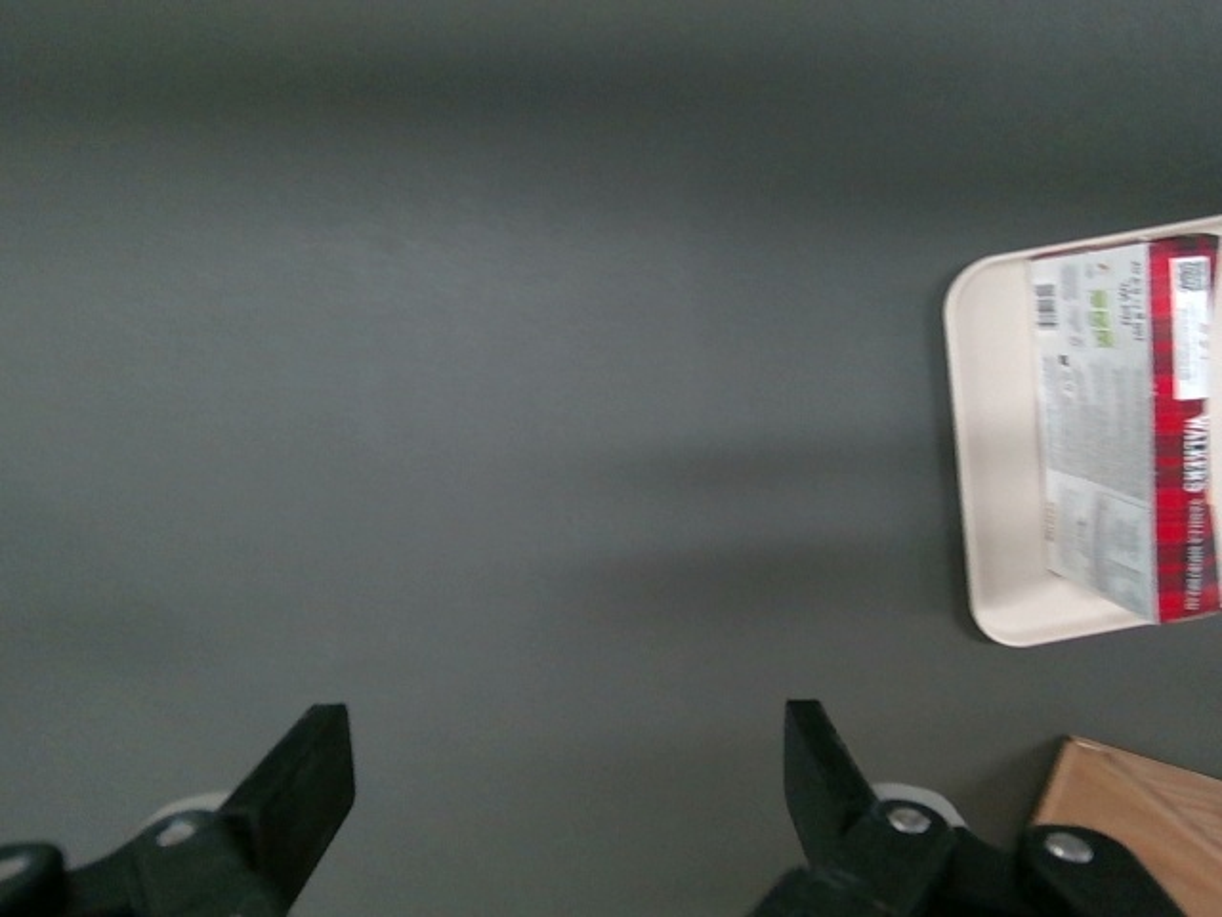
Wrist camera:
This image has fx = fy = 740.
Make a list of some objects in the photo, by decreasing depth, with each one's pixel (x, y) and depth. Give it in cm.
- white plastic tray: [1014, 598], 51.6 cm
- brown wooden block: [1169, 816], 44.5 cm
- red and white box: [1123, 331], 40.9 cm

